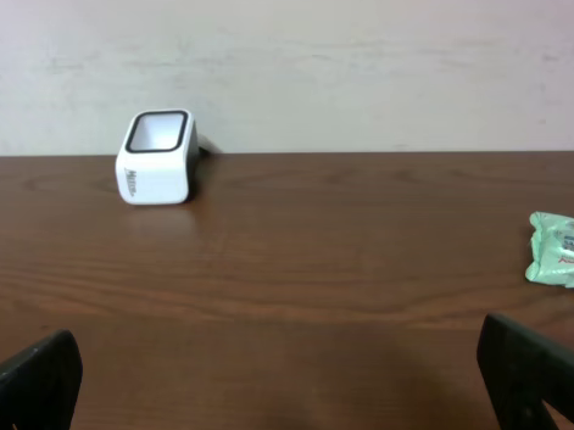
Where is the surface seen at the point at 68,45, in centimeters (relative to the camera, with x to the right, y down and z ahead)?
(-31.2, -24.2, 54.7)

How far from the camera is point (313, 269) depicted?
37.7 centimetres

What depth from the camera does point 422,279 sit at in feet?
1.19

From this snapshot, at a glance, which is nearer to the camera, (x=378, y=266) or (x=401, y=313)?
(x=401, y=313)

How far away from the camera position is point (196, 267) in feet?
1.26

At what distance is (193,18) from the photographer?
517 mm

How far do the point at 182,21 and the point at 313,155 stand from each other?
0.860ft

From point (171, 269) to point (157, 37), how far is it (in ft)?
1.11

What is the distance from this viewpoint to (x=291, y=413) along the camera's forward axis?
25.5 cm

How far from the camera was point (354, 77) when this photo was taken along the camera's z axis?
0.55 metres

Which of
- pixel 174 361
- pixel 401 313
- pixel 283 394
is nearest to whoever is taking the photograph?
pixel 283 394

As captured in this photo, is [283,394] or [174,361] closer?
[283,394]

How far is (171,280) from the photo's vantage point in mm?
368

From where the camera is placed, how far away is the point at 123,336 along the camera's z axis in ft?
1.02

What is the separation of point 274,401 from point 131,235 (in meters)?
0.26

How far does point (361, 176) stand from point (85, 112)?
43.1 centimetres

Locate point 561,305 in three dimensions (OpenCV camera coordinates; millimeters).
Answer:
(223, 74, 330)

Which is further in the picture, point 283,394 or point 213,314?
point 213,314

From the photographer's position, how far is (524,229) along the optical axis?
423 mm

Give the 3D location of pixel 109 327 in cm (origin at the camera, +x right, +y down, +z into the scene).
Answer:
(-14.7, 9.3, 32.0)

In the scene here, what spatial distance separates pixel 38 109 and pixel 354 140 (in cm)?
49.4

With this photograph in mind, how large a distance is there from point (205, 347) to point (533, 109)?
536 millimetres

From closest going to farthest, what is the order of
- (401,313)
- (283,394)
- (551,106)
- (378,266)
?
(283,394) < (401,313) < (378,266) < (551,106)
